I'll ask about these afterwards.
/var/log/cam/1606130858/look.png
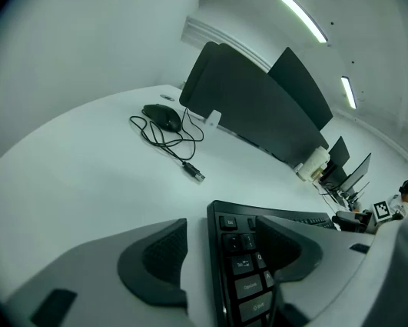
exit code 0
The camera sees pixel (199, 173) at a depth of 17 cm.
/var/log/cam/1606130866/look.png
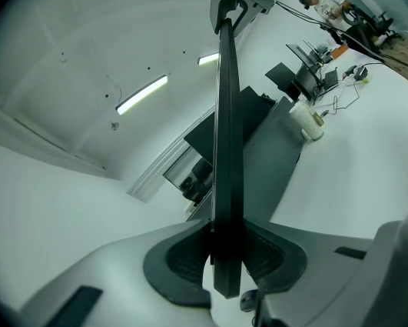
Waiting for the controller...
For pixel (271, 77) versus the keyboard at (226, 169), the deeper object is pixel (271, 77).
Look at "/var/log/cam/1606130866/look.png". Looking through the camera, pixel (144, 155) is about 303 cm away.
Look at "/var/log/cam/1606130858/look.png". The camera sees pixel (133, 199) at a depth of 11 cm.
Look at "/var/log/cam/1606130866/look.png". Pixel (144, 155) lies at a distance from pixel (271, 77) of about 319 cm.
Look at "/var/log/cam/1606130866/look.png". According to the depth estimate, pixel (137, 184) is 276 cm from the camera.
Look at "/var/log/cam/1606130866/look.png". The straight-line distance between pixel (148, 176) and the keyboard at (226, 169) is 317 cm.
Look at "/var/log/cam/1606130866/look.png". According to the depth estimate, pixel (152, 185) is 309 cm from the camera.
